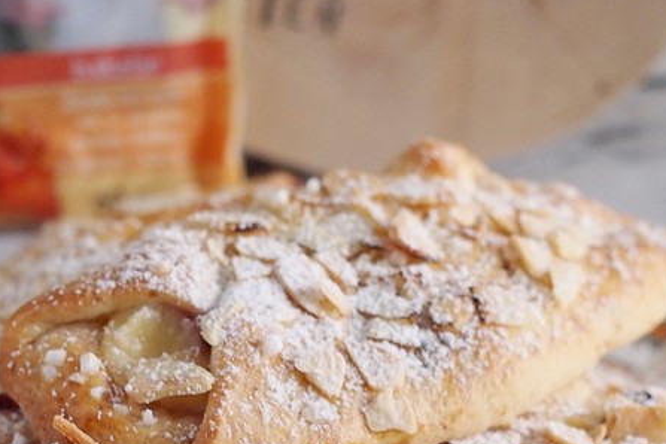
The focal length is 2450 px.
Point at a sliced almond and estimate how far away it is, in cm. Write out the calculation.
Pixel: (166, 380)
Opposite edges: (122, 383), (213, 377)
Size in pixels = √((213 - 122)² + (383 - 377)²) = 91 px
Physical size ≈ 1.6 cm
Depth = focal length · physical size / size in pixels = 2450 · 1.6 / 91 = 43.1 cm
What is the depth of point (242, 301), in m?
0.432
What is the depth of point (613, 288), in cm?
45.5
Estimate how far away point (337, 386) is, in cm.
42.3
